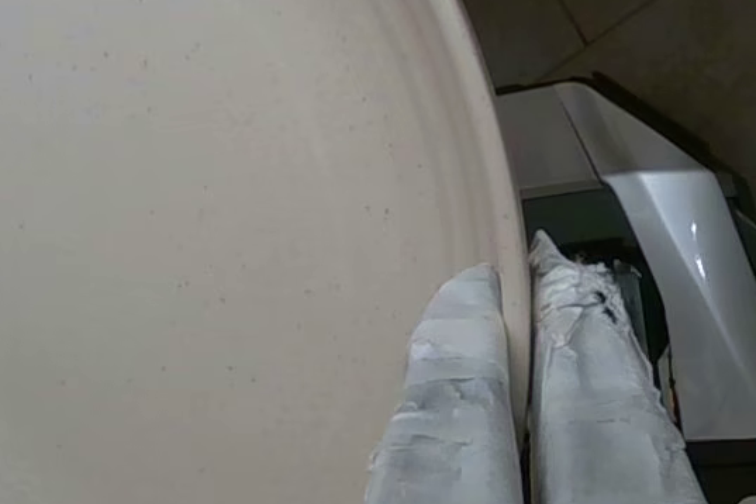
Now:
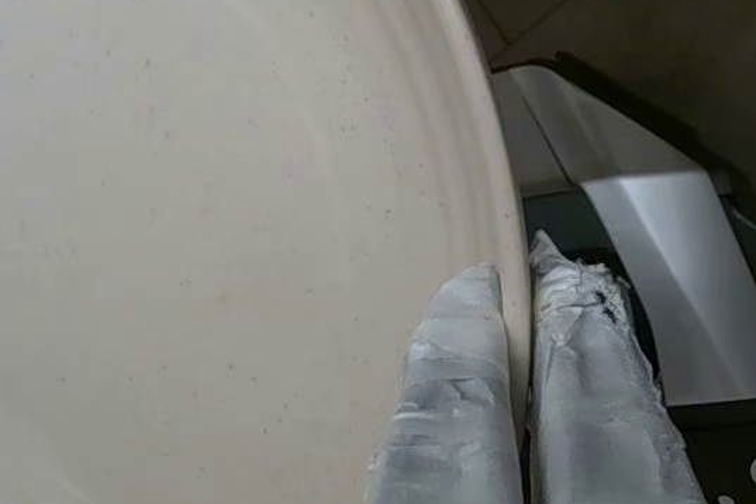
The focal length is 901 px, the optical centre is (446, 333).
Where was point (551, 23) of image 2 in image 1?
[626, 27]
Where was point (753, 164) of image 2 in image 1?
out of view
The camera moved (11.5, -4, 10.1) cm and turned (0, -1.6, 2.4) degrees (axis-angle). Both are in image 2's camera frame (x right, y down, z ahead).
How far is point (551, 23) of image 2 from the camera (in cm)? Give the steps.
Same point in image 1: (626, 27)
Lens distortion: small
With the camera's turn undone = (626, 27) rotated by (0, 1.6, -2.4) degrees = (639, 17)
Disparity in x = 639 - 551 = 88 px
Pixels from centre = 639 - 446 = 193 px
Depth = (focal length × move right - pixels from centre × move ahead) / disparity = (901 × 11.5 - 193 × 10.1) / 88 = (10361.5 - 1949.3) / 88 = 8412.2 / 88 = 95.6 cm
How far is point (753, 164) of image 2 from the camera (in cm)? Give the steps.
Same point in image 1: out of view, so can't triangulate
Depth by eye ≈ 90.2 cm
